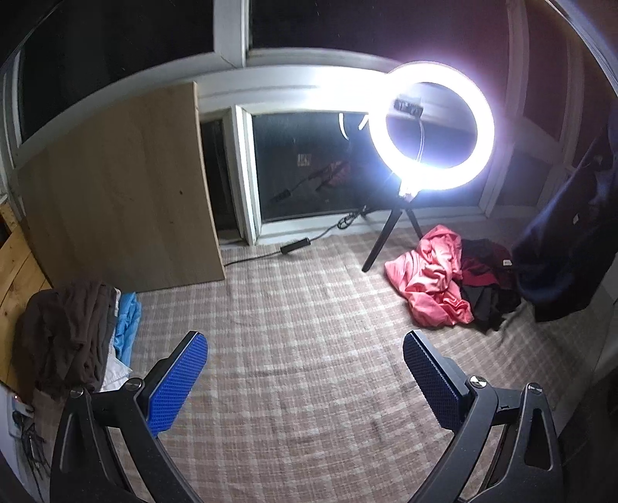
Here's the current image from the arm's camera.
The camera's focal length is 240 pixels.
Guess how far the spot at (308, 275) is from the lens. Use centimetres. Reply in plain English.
The distance from the camera to the spot at (308, 275) is 48.4 centimetres.
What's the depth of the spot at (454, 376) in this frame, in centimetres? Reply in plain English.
The camera is separated from the spot at (454, 376) by 6.6 centimetres.
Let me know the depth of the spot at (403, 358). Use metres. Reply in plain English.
Relative to the camera, the spot at (403, 358) sits at a depth of 0.344 metres.
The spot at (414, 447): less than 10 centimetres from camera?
Nope
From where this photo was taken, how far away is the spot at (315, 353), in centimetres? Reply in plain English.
The range from the camera to the spot at (315, 353) is 35.7 centimetres.
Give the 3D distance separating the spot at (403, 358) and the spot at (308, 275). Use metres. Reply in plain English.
Measured point to point, the spot at (403, 358) and the spot at (308, 275) are 0.247 metres apart.
